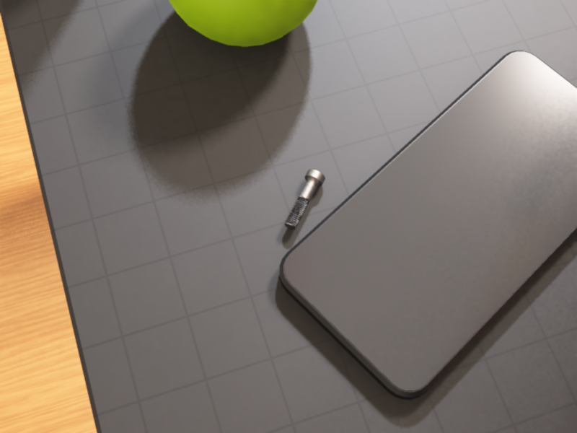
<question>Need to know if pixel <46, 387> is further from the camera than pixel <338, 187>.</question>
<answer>Yes</answer>
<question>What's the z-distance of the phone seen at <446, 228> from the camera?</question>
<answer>The estimated depth of the phone seen at <446, 228> from the camera is 0.302 m.</answer>
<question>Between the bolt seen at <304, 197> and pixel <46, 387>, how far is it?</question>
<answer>Pixel <46, 387> and the bolt seen at <304, 197> sit about 1.009 m from each other.</answer>
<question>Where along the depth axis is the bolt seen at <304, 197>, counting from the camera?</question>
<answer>In this image, the depth of the bolt seen at <304, 197> is roughly 0.309 m.</answer>
